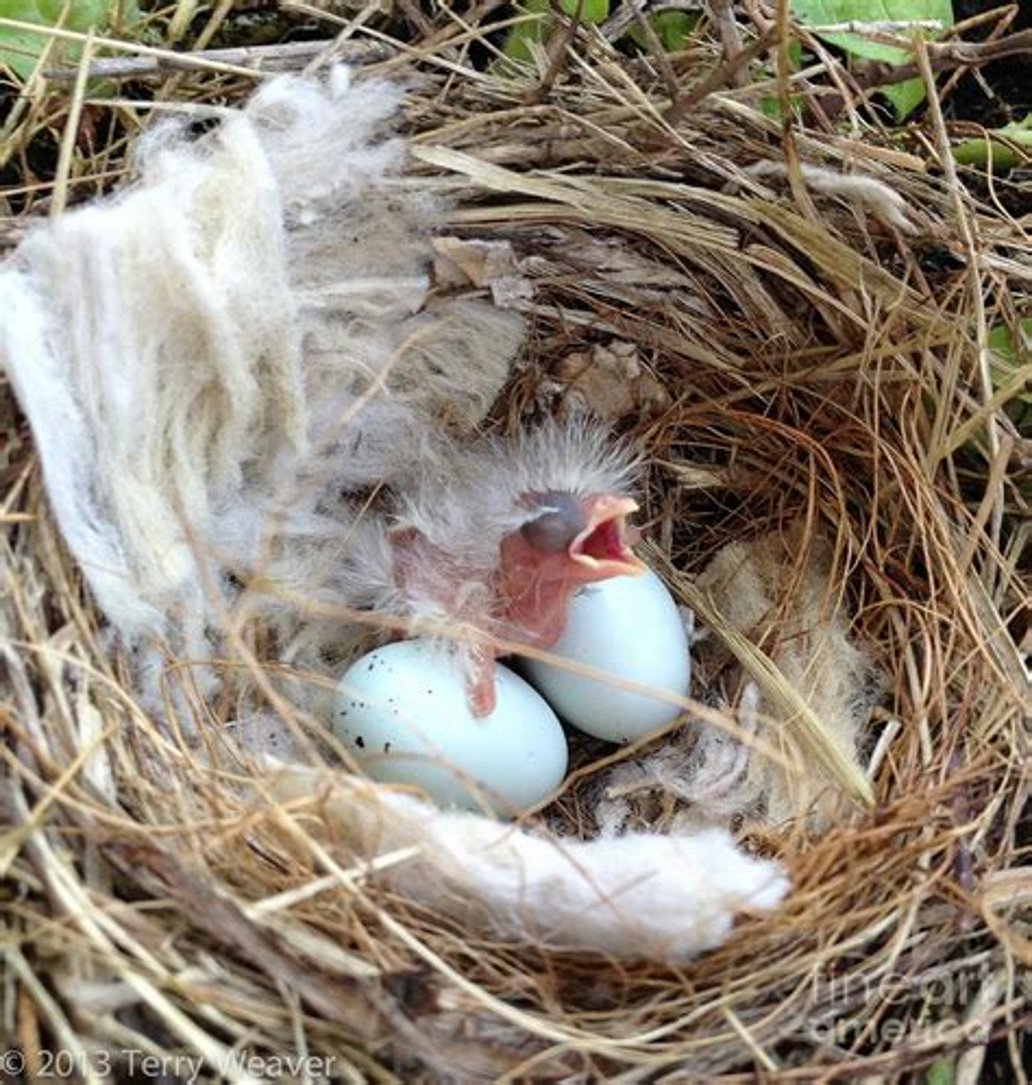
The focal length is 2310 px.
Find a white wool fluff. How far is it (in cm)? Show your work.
Pixel: (549, 874)
Edge pixels: (275, 791), (776, 905)
Size in pixels = sqrt((776 - 275)**2 + (905 - 791)**2) = 514 px
Actual size ~ 3.4 cm
Distance from the camera = focal length * actual size / size in pixels = 2310 * 3.4 / 514 = 15.3 cm
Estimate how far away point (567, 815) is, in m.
0.18
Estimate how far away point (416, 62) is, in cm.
18.8
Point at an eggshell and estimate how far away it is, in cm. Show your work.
Pixel: (445, 730)
Edge pixels: (338, 687), (564, 774)
Size in pixels = sqrt((564 - 338)**2 + (774 - 687)**2) = 242 px
Actual size ~ 1.8 cm
Distance from the camera = focal length * actual size / size in pixels = 2310 * 1.8 / 242 = 17.2 cm
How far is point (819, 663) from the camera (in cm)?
18.4
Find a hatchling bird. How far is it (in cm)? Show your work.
Pixel: (497, 541)
Edge pixels: (369, 608), (634, 465)
Size in pixels = sqrt((634 - 369)**2 + (608 - 465)**2) = 301 px
Actual size ~ 2.5 cm
Distance from the camera = focal length * actual size / size in pixels = 2310 * 2.5 / 301 = 19.2 cm
